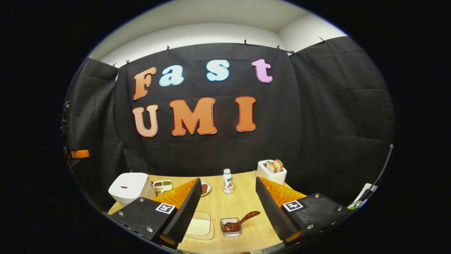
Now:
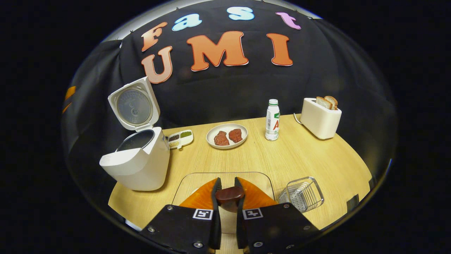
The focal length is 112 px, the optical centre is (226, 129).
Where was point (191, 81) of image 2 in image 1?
[171, 142]
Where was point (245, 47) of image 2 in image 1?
[215, 116]
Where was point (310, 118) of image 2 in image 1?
[261, 176]
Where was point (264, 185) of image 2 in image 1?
[215, 222]
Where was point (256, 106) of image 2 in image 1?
[222, 165]
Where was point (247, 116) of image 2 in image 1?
[215, 173]
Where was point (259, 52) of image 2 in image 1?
[226, 120]
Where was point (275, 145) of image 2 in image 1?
[229, 197]
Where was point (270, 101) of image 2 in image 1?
[224, 170]
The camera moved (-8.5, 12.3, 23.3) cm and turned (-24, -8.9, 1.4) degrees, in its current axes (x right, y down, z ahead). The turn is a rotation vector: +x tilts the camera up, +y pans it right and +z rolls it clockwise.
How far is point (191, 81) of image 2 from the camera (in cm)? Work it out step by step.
Match in image 1: (171, 142)
Lens distortion: too large to triangulate
Depth: about 65.9 cm
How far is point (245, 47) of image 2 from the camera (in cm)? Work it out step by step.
Match in image 1: (215, 116)
Lens distortion: too large to triangulate
Depth: about 50.9 cm
